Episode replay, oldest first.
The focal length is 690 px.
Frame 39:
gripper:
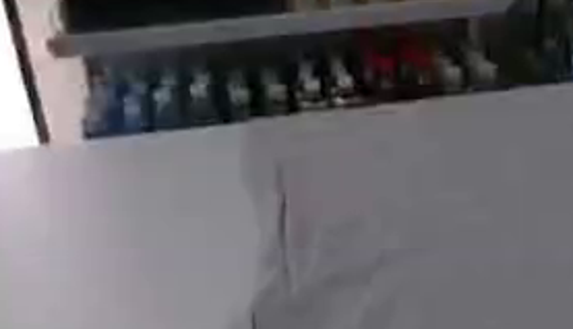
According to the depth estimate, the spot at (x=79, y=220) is 0.46 metres from the camera.
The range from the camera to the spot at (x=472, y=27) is 1.54 metres.
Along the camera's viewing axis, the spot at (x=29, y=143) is 2.04 metres out.
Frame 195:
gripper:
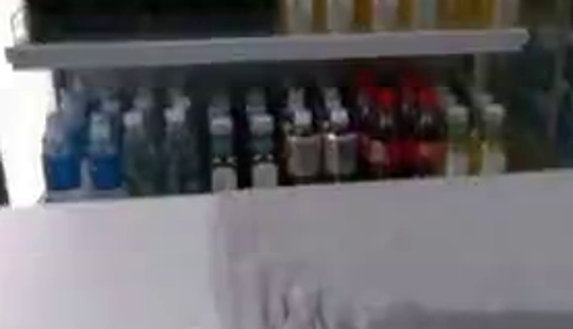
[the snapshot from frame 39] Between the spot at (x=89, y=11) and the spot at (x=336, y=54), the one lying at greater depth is the spot at (x=336, y=54).
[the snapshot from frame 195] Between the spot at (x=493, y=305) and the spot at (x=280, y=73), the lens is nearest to the spot at (x=493, y=305).
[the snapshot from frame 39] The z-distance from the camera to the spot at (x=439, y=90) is 1.39 metres.
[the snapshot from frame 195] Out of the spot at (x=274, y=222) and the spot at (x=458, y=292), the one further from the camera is the spot at (x=274, y=222).
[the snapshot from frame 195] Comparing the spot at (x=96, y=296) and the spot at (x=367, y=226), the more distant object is the spot at (x=367, y=226).
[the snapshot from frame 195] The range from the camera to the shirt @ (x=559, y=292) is 0.34 metres.
